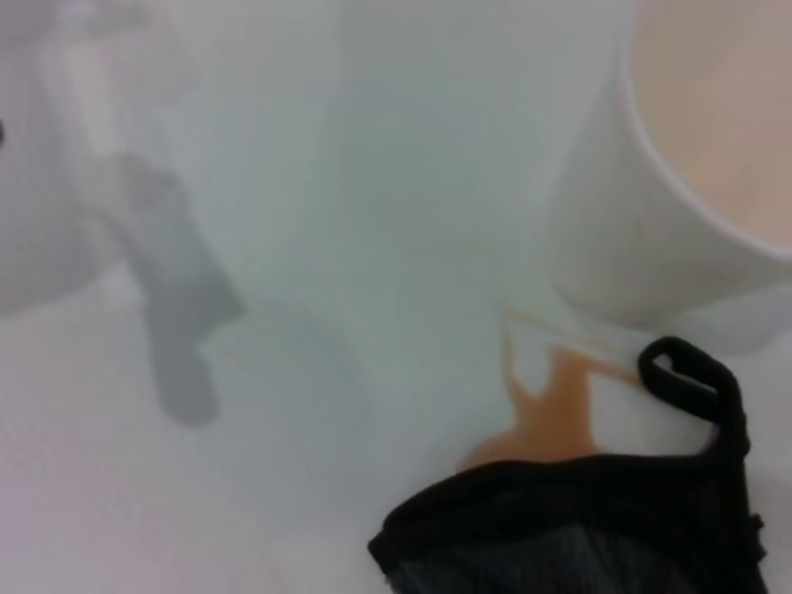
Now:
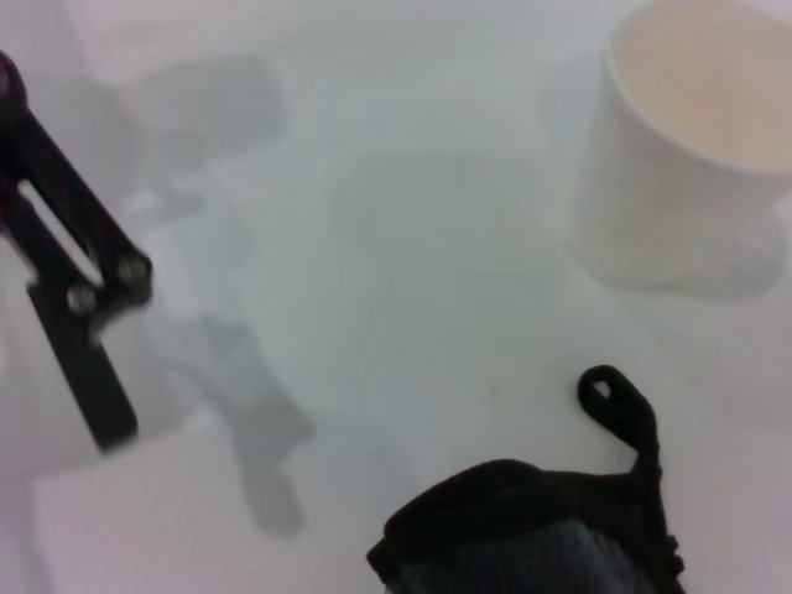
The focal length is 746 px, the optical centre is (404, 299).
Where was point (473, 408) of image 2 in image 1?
[463, 334]
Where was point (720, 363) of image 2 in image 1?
[743, 306]
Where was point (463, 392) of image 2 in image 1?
[454, 314]
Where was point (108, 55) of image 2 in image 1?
out of view
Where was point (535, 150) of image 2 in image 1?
[570, 31]
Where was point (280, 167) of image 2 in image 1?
[267, 20]
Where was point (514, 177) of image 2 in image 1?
[542, 62]
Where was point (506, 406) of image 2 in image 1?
[500, 334]
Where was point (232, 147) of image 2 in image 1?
out of view
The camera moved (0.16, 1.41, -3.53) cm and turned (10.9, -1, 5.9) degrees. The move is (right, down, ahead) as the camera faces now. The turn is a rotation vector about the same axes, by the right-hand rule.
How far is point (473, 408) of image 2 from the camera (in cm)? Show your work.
Match in image 1: (463, 334)
Lens distortion: small
Without the rotation = (463, 334) rotated by (-10.9, 1, -5.9) degrees = (489, 472)
Parallax in y = 472 − 408 = 64 px
Pixels from centre = 472 − 299 = 173 px
Depth = (focal length × move down − pixels from centre × move ahead) ÷ parallax = (746 × 1.41 − 173 × (-3.53)) ÷ 64 = (1051.86 − (-610.69)) ÷ 64 = 1662.55 ÷ 64 = 26.0 cm
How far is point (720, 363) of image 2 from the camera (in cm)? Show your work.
Match in image 1: (743, 306)
Lens distortion: small
Without the rotation = (743, 306) rotated by (-10.9, 1, -5.9) degrees = (771, 413)
Parallax in x = 771 − 720 = 51 px
Pixels from centre = 771 − 404 = 367 px
Depth = (focal length × move right − pixels from centre × move ahead) ÷ parallax = (746 × 0.16 − 367 × (-3.53)) ÷ 51 = (119.36 − (-1295.51)) ÷ 51 = 1414.87 ÷ 51 = 27.7 cm
